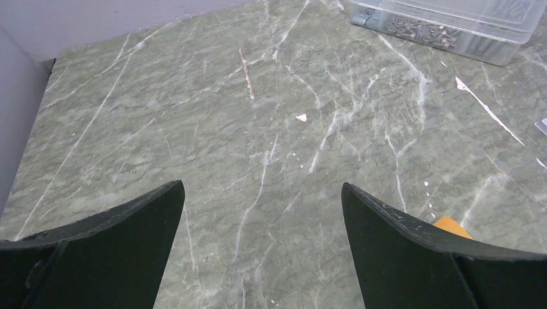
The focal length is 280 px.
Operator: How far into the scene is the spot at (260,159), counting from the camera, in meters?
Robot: 0.280 m or so.
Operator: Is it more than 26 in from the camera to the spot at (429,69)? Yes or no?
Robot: No.
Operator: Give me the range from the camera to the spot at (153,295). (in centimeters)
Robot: It's roughly 11.6 cm from the lens.
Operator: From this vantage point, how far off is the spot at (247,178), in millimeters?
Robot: I'd say 270 mm.
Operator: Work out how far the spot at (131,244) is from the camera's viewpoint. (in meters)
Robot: Depth: 0.096 m.
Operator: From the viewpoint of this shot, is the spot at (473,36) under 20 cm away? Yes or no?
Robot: No.
